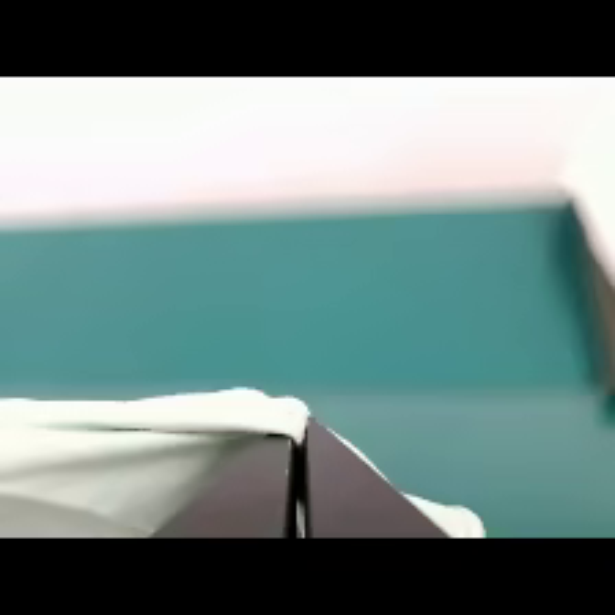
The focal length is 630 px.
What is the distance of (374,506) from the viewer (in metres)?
0.12

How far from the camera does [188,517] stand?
0.11 meters

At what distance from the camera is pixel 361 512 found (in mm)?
114

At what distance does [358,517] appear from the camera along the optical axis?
11.2 cm
